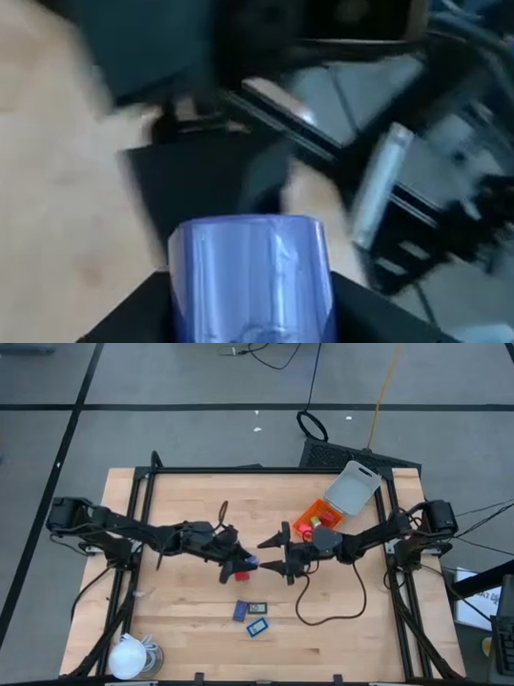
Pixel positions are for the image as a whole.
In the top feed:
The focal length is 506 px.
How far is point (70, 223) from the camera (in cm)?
33.2
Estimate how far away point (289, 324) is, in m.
0.08
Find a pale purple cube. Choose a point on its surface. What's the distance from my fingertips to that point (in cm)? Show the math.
Where the fingertips would meet: pixel (242, 290), depth ≈ 11.0 cm
Pale purple cube: pixel (252, 317), depth ≈ 8.2 cm
Forward = object depth − fingertip depth = 8.2 − 11.0 = -2.8 cm
Right of the fingertips ≈ -0.1 cm
Down from the fingertips ≈ 0.0 cm
Straight-line distance = √(forward² + right² + down²) = √((-2.8)² + (-0.1)² + 0.0²) = 2.8 cm
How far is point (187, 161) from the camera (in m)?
0.16
